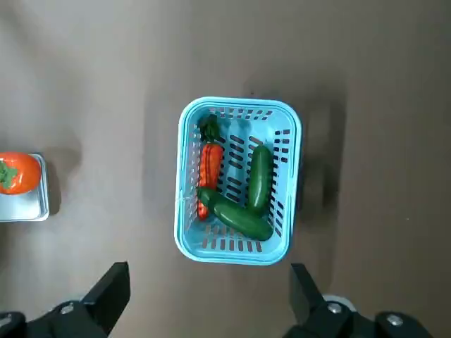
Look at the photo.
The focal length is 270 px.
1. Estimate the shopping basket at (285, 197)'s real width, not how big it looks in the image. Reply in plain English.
To fit around the shopping basket at (285, 197), the fingers should spread 8 inches.
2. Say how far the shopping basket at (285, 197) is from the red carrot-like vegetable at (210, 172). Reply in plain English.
The actual distance between the shopping basket at (285, 197) and the red carrot-like vegetable at (210, 172) is close to 7 inches.
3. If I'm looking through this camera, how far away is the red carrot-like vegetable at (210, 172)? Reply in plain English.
Seen from the camera, the red carrot-like vegetable at (210, 172) lies at a depth of 22 inches.
